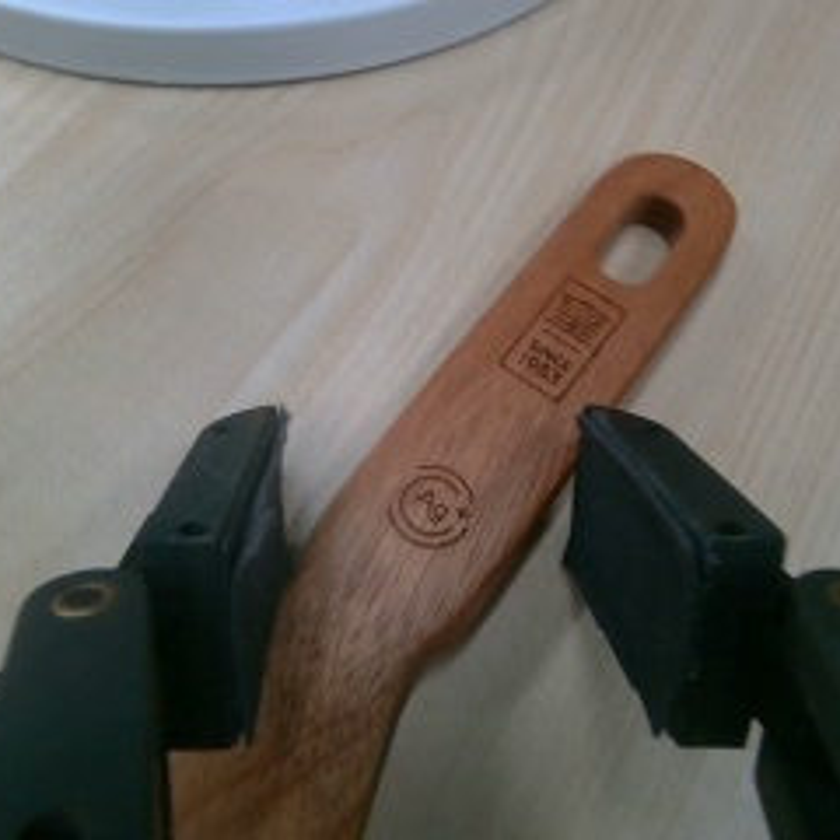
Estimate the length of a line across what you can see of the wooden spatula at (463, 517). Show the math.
Real size ≈ 2.5 cm
Edge pixels: (368, 457), (522, 554)
Apparent size = √((522 - 368)² + (554 - 457)²) = 182 px
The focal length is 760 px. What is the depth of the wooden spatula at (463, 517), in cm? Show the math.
Depth = focal length · real size / apparent size = 760 · 2.5 / 182 = 10.4 cm
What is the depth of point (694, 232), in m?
0.12
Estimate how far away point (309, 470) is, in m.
0.11
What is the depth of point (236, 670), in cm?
7.2
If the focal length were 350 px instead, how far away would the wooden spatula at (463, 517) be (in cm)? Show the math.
Depth = focal length · real size / apparent size = 350 · 2.5 / 182 = 4.8 cm
